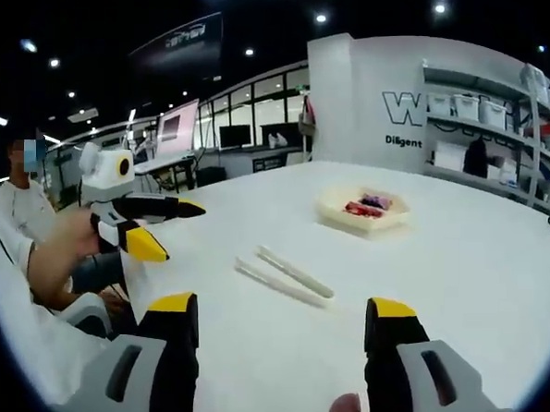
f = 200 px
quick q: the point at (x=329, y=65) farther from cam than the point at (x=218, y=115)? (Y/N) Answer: N
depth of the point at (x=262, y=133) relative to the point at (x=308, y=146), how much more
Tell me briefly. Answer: In this image, the point at (x=262, y=133) is behind the point at (x=308, y=146) by roughly 1.08 m.
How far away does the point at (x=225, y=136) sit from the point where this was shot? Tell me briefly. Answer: From the lens, the point at (x=225, y=136) is about 2.95 m away.
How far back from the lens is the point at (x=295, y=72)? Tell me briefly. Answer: From the viewpoint of this photo, the point at (x=295, y=72) is 3.52 m away.
